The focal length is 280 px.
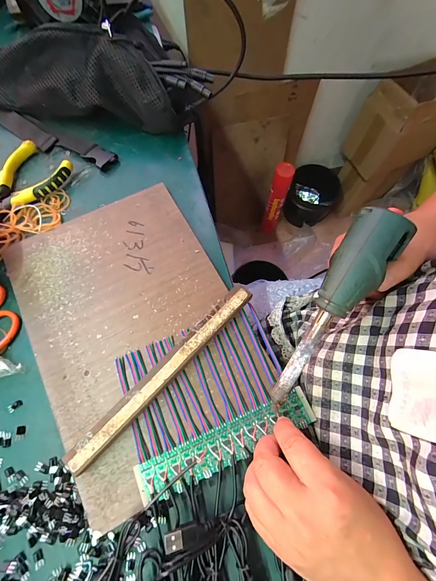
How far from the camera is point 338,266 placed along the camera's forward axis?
21.7cm

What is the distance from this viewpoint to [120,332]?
0.284 m

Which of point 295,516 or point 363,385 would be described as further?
point 363,385

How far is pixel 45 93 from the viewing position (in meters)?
0.353

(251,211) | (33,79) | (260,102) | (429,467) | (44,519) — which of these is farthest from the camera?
(251,211)

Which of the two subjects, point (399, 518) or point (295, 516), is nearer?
point (295, 516)

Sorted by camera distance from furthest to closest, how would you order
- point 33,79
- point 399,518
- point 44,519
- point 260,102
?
point 260,102 > point 33,79 > point 44,519 > point 399,518

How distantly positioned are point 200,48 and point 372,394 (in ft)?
2.815

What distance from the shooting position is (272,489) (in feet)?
0.628

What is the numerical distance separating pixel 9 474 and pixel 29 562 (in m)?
0.069

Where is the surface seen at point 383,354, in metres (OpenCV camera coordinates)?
(0.138, 0.054, 0.230)

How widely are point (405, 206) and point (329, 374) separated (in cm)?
125.2

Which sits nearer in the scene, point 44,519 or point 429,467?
point 429,467

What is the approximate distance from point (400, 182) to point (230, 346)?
128.0 centimetres

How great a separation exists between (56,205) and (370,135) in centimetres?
101.7

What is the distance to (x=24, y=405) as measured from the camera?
0.873 ft

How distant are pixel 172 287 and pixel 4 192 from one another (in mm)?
241

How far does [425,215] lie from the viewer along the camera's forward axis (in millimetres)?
264

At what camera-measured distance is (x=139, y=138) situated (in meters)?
0.385

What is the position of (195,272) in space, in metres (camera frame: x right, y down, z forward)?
(-0.025, -0.020, 0.308)

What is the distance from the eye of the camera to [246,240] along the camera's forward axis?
118.5 centimetres

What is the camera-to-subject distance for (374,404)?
9.19 inches

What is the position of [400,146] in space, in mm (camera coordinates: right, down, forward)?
(577, -455, 870)
